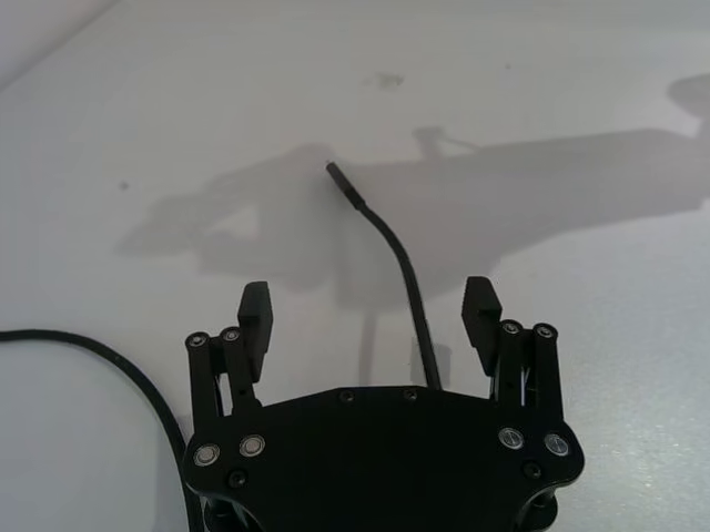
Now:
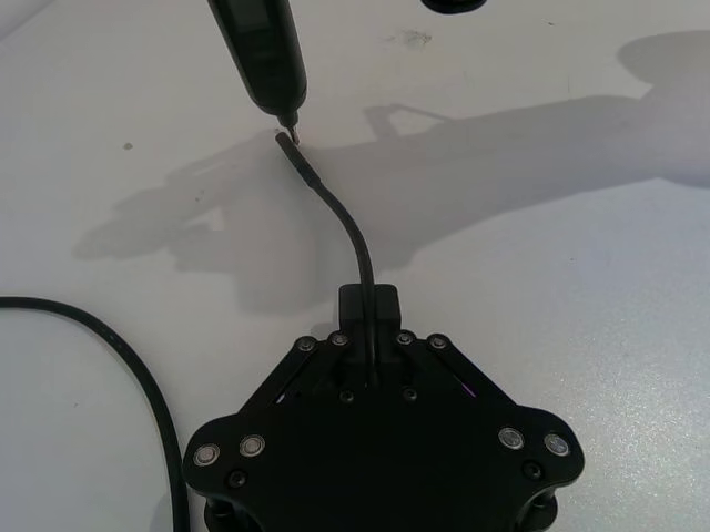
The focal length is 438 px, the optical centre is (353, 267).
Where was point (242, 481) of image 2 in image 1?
on the gripper
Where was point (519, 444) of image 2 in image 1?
on the gripper
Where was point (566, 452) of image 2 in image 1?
on the gripper
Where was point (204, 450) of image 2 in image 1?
on the gripper
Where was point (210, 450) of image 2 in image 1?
on the gripper
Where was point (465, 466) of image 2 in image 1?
on the gripper
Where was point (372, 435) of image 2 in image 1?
on the gripper
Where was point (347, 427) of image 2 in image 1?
on the gripper
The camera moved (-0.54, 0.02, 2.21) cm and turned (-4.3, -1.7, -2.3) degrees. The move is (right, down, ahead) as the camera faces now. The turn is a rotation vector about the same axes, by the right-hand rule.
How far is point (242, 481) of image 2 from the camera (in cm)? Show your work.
In image 1: it moves with the camera, so can't triangulate
Depth by eye ≈ 10.0 cm
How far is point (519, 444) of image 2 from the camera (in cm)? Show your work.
In image 1: it moves with the camera, so can't triangulate
Depth by eye ≈ 10.5 cm
